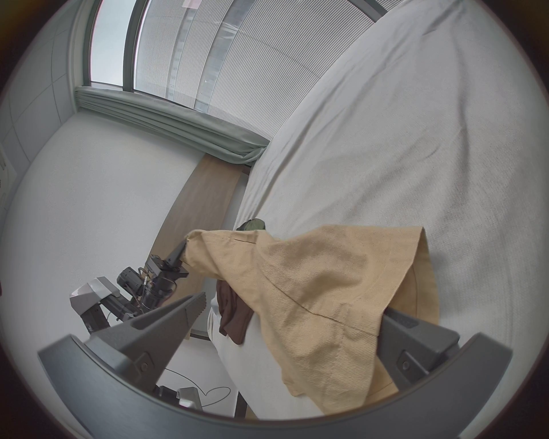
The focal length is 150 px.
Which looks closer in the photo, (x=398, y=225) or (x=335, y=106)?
(x=398, y=225)

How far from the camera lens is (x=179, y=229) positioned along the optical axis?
2.999 ft

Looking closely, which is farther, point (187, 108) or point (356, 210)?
point (187, 108)

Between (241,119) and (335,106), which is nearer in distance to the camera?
(335,106)

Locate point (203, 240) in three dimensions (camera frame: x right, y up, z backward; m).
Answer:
(-0.147, -0.043, -0.287)

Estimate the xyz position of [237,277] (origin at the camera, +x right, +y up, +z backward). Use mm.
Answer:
(-48, -74, -183)

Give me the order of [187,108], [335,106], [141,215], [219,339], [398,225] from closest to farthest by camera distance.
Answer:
[398,225]
[335,106]
[219,339]
[141,215]
[187,108]

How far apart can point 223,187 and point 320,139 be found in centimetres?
99.3

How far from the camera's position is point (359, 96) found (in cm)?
27.5

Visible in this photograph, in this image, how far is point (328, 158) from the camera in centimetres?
31.9

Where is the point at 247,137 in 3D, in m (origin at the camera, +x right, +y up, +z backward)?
(-0.229, 0.709, -1.161)

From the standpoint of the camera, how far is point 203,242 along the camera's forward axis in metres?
0.29

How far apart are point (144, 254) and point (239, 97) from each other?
1352 mm

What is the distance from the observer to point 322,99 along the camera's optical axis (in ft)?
1.63

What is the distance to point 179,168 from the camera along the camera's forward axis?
1.11 meters

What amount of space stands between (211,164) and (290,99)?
0.85m

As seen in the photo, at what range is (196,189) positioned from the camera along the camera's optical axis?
3.556 feet

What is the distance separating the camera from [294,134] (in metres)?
0.64

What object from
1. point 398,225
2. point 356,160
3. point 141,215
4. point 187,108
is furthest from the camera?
point 187,108

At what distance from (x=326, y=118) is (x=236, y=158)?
1007mm

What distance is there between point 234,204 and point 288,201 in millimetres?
923

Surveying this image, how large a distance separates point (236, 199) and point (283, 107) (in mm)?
872

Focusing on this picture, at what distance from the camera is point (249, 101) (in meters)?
1.00
